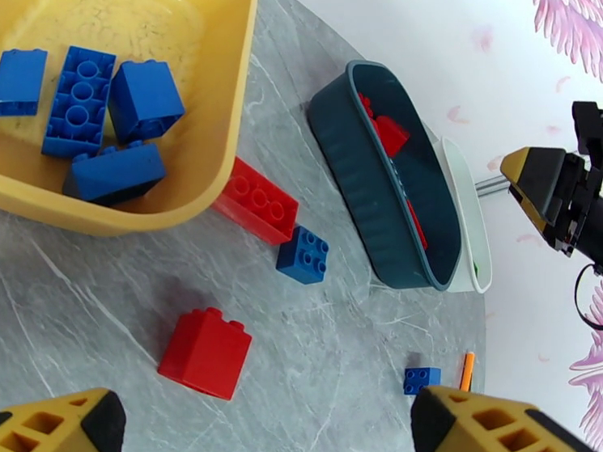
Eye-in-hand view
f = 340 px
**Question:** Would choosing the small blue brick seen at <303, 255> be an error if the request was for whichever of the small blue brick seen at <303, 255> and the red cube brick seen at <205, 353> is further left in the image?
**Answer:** yes

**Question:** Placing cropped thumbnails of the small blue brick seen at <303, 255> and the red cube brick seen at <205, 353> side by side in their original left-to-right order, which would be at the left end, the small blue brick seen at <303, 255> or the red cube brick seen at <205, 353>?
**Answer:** the red cube brick

